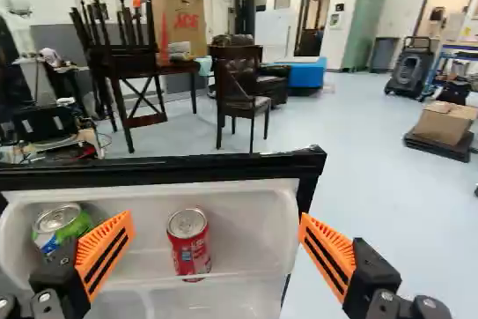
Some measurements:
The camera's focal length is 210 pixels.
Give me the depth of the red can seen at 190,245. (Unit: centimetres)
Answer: 26.5 cm
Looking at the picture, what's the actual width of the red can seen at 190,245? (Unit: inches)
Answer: 2.0 in
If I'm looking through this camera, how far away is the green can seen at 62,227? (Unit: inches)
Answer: 9.9 in
